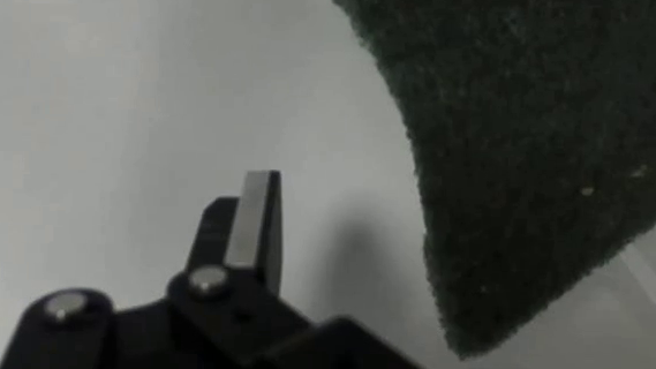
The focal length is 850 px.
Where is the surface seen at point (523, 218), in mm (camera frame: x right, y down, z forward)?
(44, 8, 192)

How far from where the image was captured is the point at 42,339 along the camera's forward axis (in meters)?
0.108

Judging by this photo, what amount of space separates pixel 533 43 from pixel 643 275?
17.5 centimetres

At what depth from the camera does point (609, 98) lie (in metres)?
0.196

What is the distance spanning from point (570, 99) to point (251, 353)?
0.114 meters

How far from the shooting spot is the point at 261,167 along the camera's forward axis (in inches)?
8.79

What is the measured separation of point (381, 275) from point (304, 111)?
0.053 m

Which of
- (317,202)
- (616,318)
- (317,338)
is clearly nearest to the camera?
(317,338)

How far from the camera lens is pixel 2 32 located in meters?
0.185

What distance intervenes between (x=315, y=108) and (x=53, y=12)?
75 millimetres

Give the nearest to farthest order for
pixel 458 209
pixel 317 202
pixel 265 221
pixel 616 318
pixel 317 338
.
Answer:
pixel 317 338, pixel 265 221, pixel 458 209, pixel 317 202, pixel 616 318

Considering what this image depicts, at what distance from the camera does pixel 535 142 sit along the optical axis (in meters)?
0.189

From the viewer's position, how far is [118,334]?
4.46 inches

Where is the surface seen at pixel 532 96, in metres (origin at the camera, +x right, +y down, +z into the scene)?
(0.046, -0.020, 0.187)

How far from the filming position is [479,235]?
0.188 m

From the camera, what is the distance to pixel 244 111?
0.221 meters

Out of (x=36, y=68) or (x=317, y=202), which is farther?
(x=317, y=202)

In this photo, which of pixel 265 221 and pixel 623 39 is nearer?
pixel 265 221

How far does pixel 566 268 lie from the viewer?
7.87 inches

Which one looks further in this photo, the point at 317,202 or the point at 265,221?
the point at 317,202

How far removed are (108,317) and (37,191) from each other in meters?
0.087

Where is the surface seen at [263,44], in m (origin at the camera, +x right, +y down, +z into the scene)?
(-0.017, -0.038, 0.224)

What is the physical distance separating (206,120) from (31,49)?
0.046 m
